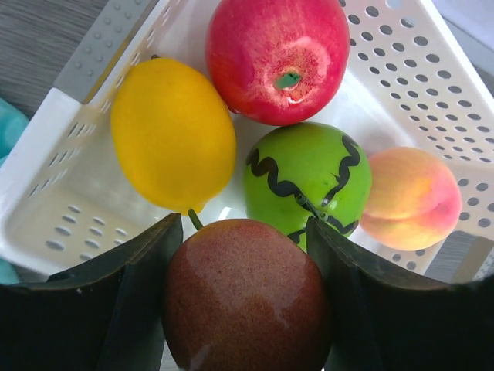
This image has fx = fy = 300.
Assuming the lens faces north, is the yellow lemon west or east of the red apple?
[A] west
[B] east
A

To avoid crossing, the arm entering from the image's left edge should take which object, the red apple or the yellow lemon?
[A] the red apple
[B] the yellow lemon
B

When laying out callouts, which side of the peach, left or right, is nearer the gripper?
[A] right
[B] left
B

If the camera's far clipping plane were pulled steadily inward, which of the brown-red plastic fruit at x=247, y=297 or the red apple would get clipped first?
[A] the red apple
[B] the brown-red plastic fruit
A

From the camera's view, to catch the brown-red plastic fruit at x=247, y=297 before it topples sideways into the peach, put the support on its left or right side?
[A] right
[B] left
A

